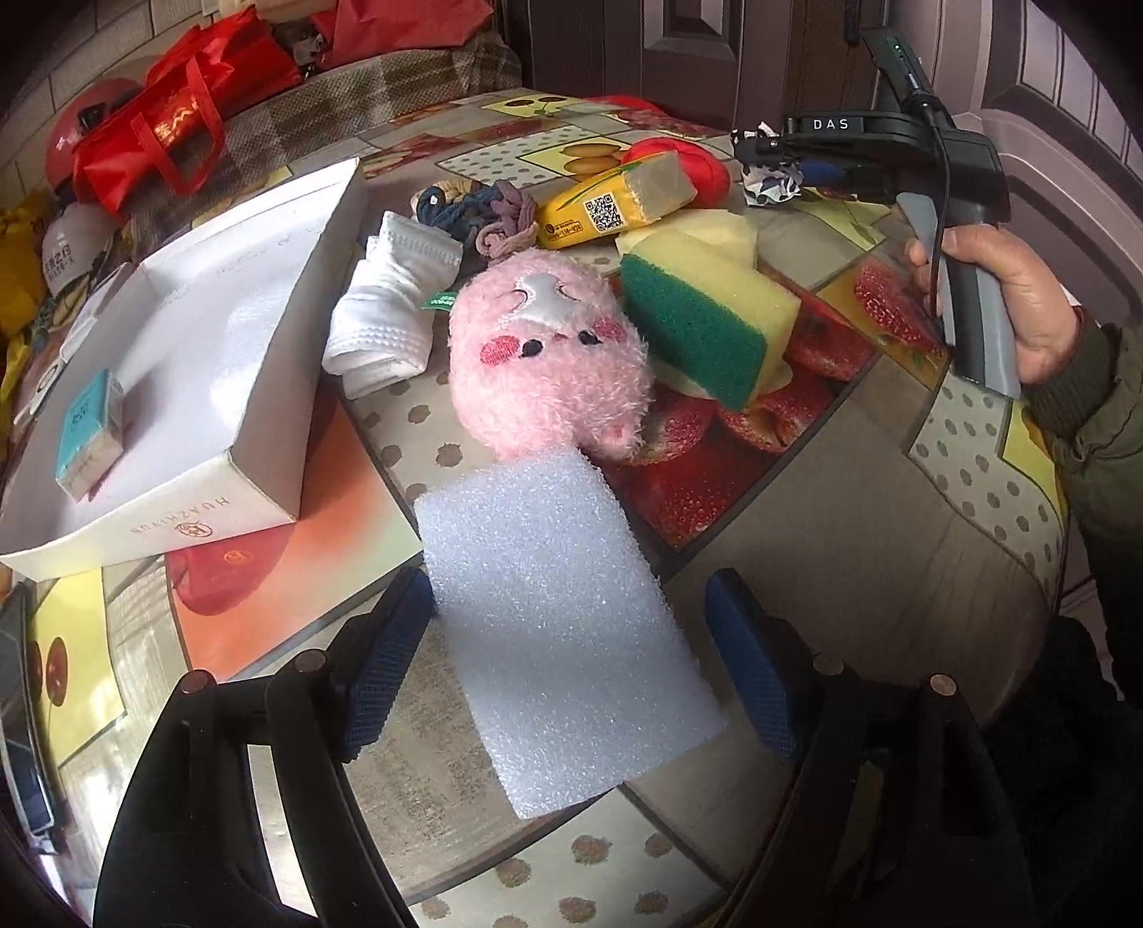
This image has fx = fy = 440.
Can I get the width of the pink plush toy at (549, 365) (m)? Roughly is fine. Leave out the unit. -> 0.06
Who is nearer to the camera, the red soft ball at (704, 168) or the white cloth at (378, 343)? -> white cloth
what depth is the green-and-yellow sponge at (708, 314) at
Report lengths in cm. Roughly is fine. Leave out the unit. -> 13
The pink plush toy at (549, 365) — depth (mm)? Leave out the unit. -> 115
